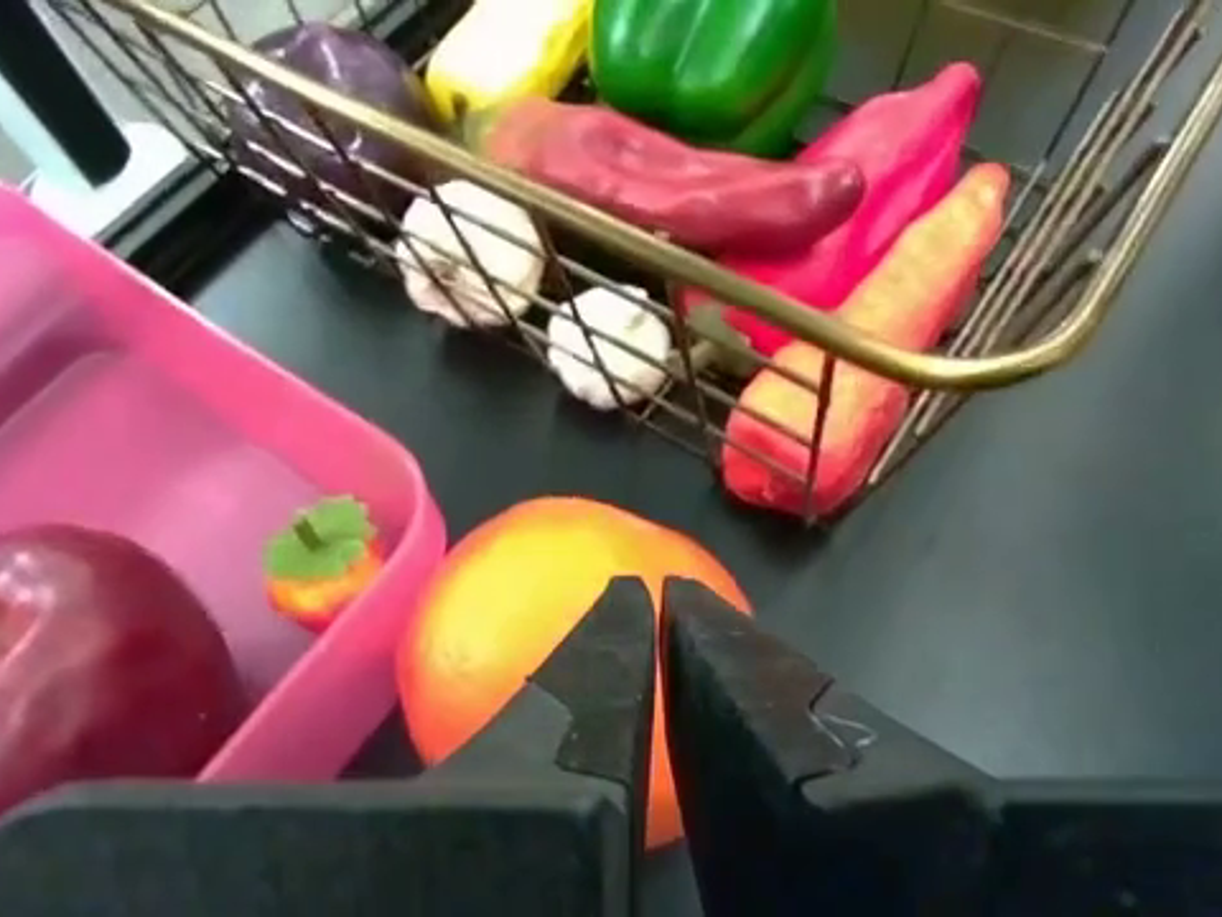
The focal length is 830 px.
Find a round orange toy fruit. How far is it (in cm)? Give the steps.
Location: (525, 574)
Edges: (398, 671), (677, 535)
Size in the image = √((677 − 398)² + (671 − 535)²) = 310 px
Physical size ≈ 6.2 cm
Depth = focal length × physical size ÷ size in the image = 830 × 6.2 ÷ 310 = 16.6 cm
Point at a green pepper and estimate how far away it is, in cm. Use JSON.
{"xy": [711, 67], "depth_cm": 23.4}
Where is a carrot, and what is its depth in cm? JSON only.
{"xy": [910, 296], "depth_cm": 22.5}
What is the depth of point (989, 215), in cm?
24.6
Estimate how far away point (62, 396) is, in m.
0.273
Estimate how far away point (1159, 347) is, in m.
0.243
